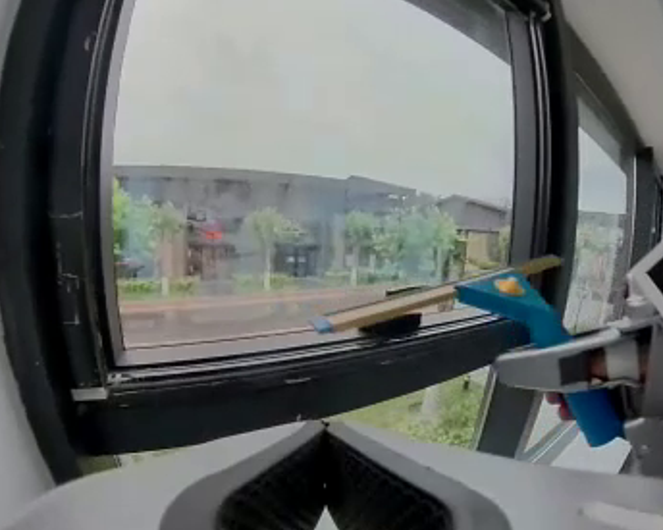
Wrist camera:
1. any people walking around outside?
No, none visible.
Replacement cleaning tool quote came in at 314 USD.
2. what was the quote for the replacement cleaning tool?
The quote was 314 USD.
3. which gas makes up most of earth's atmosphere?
Nitrogen makes up most of it, at about 78 percent.
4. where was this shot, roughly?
Indoors, at a black-framed window
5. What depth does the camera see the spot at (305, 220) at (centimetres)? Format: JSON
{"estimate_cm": 38.5}
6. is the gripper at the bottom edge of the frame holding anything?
No, nothing is visible between its jaws.
